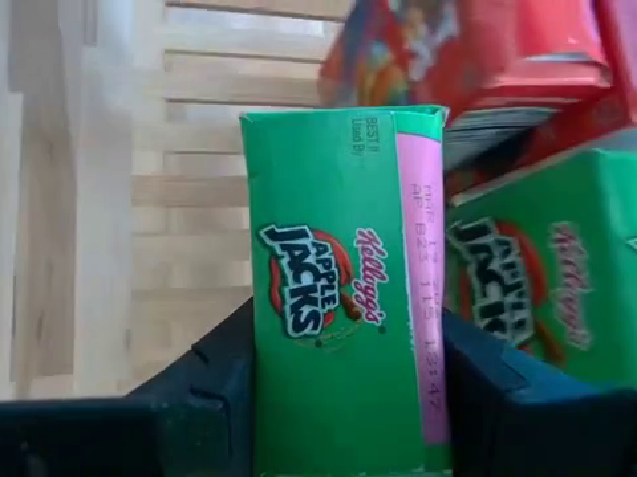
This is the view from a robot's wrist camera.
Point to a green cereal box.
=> column 345, row 305
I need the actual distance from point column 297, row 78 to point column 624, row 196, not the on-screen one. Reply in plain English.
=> Just about 16.5 cm.
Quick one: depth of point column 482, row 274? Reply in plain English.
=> 15.6 cm from the camera.
